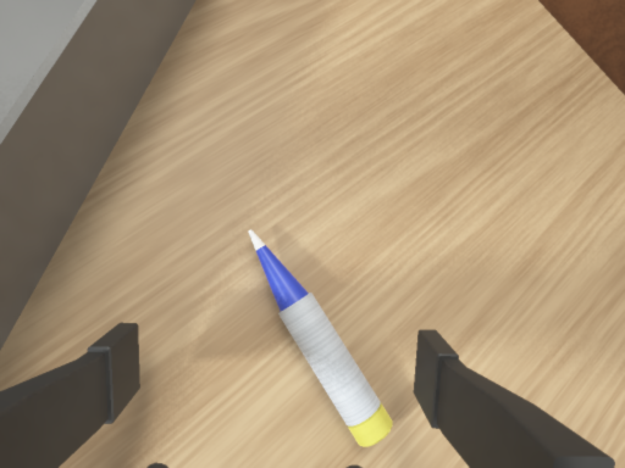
[request] What distance separates the marker at (325, 352) from the camera?
[reply] about 15.7 cm
[request] The surface at (430, 184) is how far from the marker at (325, 352)?
[reply] about 10.8 cm
[request] Estimate the distance from the camera to the surface at (497, 137).
[reply] about 22.6 cm
[request] Judging from the image, how far is the surface at (497, 137) from the surface at (336, 92)?
[reply] about 9.9 cm
[request] Estimate the true distance between the surface at (592, 174) and the surface at (233, 350).
[reply] about 23.1 cm
